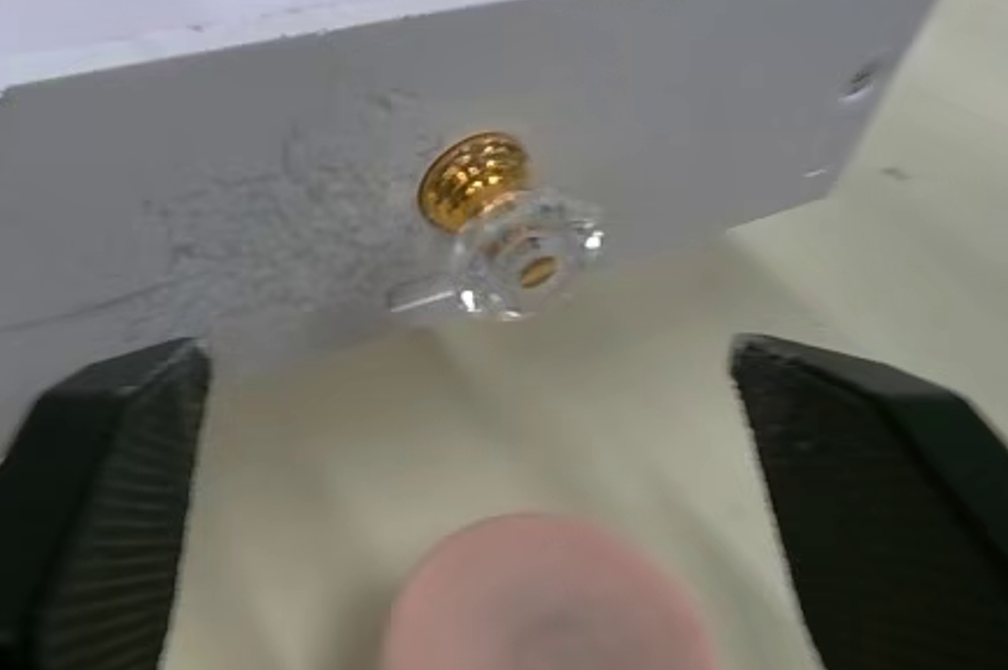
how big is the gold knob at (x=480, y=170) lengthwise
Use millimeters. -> 15 millimeters
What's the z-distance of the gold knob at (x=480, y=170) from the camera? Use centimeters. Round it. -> 12 centimeters
